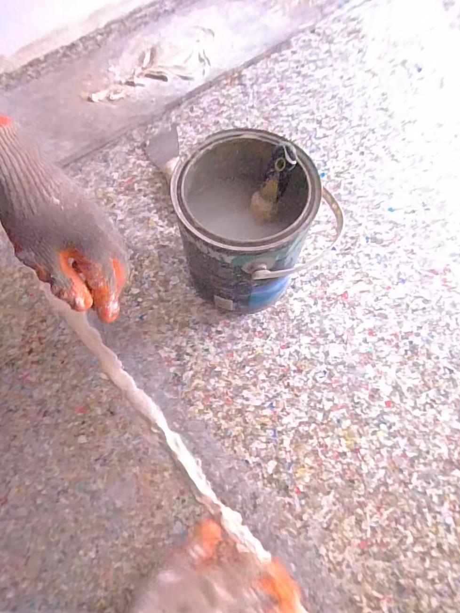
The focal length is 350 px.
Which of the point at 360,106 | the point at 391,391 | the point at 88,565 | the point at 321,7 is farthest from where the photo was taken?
the point at 321,7

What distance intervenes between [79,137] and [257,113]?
1.118 feet

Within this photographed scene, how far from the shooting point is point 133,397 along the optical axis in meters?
0.48

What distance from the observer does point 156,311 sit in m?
0.53

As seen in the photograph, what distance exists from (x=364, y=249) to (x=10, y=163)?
0.50 metres

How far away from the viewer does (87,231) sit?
29.8cm

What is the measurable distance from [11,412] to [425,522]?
559 millimetres

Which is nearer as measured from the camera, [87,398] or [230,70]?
[87,398]

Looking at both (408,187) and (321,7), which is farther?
(321,7)

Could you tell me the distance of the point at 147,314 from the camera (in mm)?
530

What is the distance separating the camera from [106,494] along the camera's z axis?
444 millimetres

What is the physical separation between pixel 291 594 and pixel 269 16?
1031mm

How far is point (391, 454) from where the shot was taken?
1.521 feet

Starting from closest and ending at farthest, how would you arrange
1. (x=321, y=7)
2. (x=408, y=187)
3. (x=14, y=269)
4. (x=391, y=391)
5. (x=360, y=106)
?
(x=391, y=391)
(x=14, y=269)
(x=408, y=187)
(x=360, y=106)
(x=321, y=7)

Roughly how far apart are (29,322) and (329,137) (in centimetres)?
61.3

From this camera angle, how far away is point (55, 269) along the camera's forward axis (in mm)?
296

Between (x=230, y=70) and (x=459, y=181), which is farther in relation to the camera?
(x=230, y=70)

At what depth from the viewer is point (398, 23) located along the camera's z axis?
745 millimetres

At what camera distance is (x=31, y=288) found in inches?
21.18

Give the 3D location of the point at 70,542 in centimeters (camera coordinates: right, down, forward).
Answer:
(-19.5, 28.9, 42.6)

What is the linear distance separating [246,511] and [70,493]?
22.4cm

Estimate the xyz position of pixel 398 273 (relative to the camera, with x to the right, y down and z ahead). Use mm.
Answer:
(269, -53, 557)

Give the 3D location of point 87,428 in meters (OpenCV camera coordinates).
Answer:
(-0.193, 0.165, 0.471)
